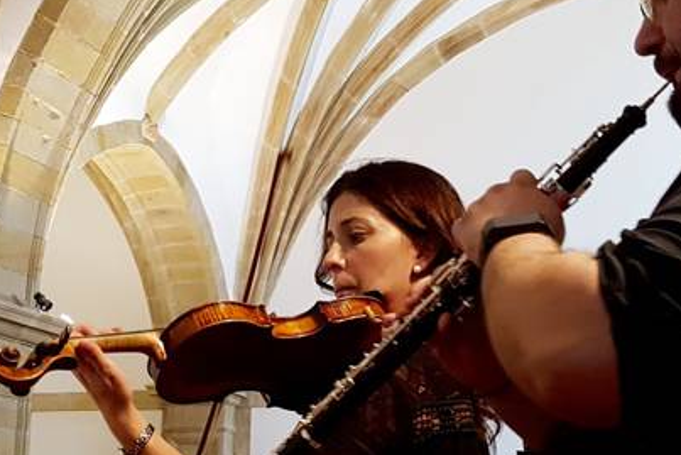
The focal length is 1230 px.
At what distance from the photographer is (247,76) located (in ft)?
37.1

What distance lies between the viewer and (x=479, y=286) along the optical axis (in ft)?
4.46

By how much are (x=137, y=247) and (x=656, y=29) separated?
10749mm

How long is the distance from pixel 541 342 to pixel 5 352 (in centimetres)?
168

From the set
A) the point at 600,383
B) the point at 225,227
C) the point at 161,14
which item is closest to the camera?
the point at 600,383

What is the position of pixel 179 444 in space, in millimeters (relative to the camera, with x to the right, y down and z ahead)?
(-1536, 2069, 11570)

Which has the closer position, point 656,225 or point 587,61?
point 656,225

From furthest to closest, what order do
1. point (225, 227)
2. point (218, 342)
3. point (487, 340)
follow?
point (225, 227) → point (218, 342) → point (487, 340)

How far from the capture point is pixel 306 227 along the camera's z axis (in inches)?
490

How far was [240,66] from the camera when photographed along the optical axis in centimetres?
1126

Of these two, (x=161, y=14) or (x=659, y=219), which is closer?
(x=659, y=219)

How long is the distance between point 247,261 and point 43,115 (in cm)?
435

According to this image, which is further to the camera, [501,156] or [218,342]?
[501,156]

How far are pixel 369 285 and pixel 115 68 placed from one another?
6466 mm

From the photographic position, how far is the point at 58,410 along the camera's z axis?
44.6 ft

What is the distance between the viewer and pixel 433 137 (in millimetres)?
12473

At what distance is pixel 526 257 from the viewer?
1107 mm

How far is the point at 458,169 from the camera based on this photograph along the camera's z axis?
40.8 feet

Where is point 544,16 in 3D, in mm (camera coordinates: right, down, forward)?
(1961, -2021, 12088)

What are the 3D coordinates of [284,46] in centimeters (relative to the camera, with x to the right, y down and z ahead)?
(-51, -162, 1115)

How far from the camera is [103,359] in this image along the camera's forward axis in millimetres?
2206

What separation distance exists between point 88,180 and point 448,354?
10.9 metres

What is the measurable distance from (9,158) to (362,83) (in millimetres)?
4530
